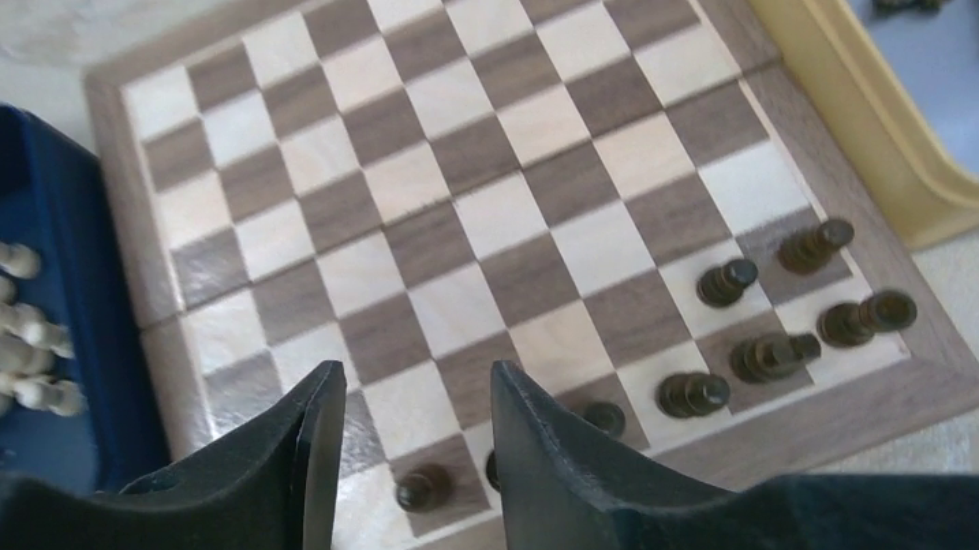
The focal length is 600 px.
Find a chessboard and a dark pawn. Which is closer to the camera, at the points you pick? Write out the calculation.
Chessboard: pixel (443, 167), depth ~ 24.7 cm
Dark pawn: pixel (809, 249), depth ~ 20.0 cm
Compare the depths: 20.0 < 24.7
Closer to the camera: dark pawn
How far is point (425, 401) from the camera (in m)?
0.228
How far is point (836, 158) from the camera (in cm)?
22.1
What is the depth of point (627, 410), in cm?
21.5
